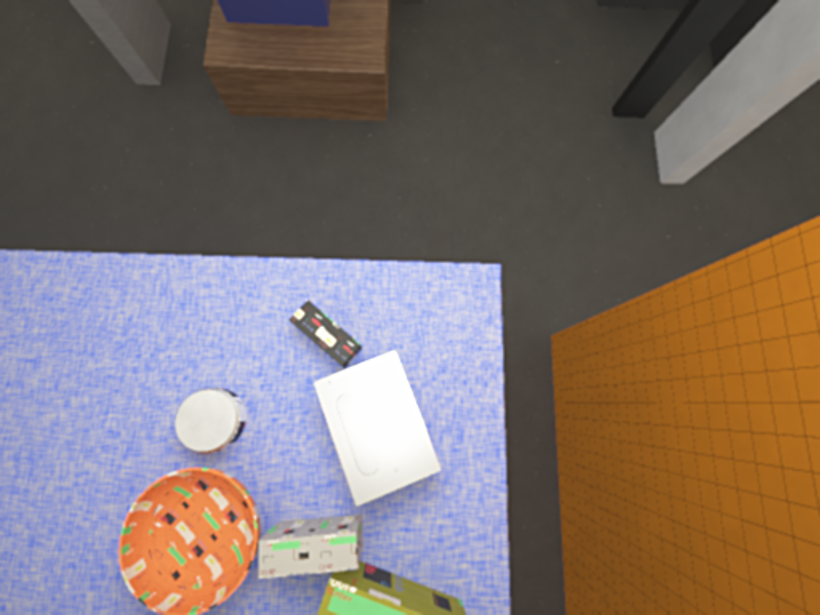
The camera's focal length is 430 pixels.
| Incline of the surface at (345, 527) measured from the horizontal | 88 degrees |
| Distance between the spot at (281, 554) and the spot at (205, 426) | 18.8 cm |
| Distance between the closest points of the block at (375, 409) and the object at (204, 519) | 12.0 cm |
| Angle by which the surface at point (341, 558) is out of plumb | 90 degrees |
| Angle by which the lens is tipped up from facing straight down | 13 degrees |
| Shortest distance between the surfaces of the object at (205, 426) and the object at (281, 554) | 11.9 cm |
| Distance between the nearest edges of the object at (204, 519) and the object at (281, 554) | 1.1 cm |
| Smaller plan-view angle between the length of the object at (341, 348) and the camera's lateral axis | 40 degrees |
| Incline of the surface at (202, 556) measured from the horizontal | 0 degrees |
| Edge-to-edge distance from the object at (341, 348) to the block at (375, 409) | 1.1 cm |
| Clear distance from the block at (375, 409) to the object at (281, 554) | 2.5 cm |
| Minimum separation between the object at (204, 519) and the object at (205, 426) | 1.7 cm |
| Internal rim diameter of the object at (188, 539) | 15.6 cm |
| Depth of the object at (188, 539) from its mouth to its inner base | 5.0 cm |
